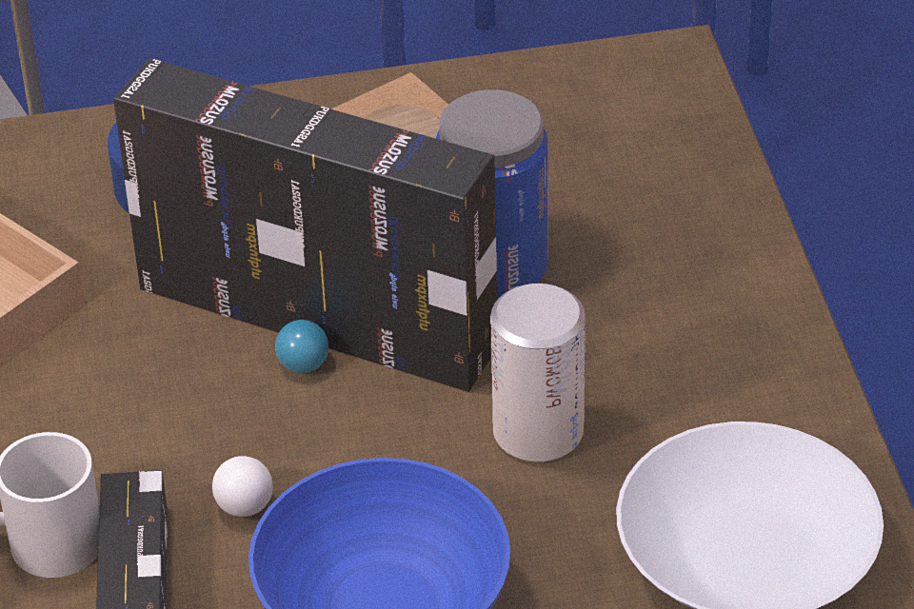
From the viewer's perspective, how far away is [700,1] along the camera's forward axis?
3.077m

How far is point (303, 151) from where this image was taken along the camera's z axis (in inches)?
75.39

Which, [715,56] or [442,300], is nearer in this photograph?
[442,300]

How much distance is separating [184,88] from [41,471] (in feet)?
0.983

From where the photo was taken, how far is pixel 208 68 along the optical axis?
3651 millimetres

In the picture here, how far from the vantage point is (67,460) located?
1888 mm

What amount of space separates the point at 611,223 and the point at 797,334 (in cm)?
18.8

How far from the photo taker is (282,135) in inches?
75.92

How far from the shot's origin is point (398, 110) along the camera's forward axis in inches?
82.23

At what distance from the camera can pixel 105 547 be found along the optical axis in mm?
1849

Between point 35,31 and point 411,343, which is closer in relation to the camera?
point 411,343

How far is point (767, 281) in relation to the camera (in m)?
2.086

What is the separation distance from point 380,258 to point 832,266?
1.477 meters

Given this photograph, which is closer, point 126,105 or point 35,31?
point 126,105

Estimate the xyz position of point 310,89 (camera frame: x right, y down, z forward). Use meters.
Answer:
(-0.123, -0.180, 2.271)

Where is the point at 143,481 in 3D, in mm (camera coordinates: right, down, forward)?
(-220, 124, 1893)

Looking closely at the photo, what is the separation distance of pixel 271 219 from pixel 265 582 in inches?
11.52
